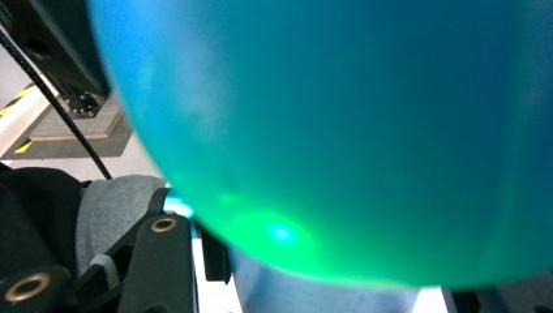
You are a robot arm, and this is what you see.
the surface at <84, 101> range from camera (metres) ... 1.730
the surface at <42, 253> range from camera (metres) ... 0.246
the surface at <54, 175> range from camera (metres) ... 0.343
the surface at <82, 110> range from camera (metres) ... 1.727
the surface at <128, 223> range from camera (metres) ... 0.316
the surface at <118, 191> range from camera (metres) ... 0.354
